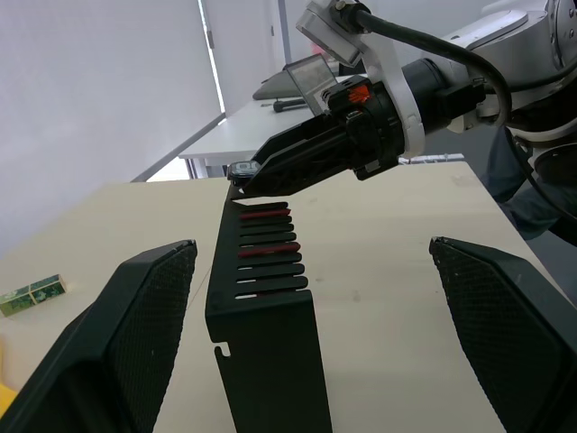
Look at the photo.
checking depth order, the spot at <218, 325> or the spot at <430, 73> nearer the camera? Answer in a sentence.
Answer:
The spot at <218, 325> is the nearer one.
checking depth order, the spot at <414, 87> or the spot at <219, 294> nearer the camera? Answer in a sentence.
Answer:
The spot at <219, 294> is the nearer one.
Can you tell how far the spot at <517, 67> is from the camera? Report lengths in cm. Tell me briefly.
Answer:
Maybe 21.6 centimeters.
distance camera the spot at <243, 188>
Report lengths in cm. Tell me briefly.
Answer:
Estimated at 21.1 centimeters.
